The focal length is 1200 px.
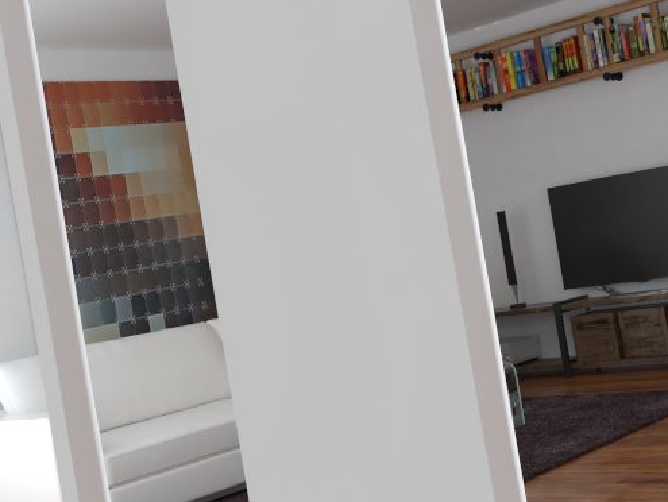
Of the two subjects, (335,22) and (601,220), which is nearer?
(335,22)

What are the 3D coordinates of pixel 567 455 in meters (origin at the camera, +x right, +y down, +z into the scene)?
(1.03, 0.90, 5.25)

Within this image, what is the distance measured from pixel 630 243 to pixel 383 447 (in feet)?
17.2

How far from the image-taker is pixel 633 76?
7.68m

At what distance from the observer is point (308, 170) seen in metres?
2.78

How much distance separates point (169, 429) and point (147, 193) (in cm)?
213

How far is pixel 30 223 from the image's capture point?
3.62m

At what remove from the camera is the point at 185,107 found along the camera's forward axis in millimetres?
3061

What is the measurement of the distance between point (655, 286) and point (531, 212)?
1.08 meters

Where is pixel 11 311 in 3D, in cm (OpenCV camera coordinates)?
(-174, 32, 663)

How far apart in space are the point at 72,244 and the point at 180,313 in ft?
2.74

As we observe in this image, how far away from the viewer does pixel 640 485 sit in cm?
455

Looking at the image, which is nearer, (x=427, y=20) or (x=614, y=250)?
(x=427, y=20)

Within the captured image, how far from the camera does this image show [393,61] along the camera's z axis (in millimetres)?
2559

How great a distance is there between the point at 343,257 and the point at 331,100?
0.36 meters

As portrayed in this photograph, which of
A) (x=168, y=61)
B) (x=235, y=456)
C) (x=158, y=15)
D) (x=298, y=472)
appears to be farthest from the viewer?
(x=168, y=61)

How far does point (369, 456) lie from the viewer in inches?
108

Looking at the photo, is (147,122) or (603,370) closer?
(147,122)

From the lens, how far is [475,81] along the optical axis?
8364 mm

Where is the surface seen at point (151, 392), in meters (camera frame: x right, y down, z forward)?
(-0.91, 0.71, 6.13)

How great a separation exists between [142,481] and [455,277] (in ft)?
10.5

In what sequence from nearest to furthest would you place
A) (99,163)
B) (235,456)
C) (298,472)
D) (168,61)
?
(298,472)
(235,456)
(99,163)
(168,61)

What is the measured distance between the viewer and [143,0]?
6131mm
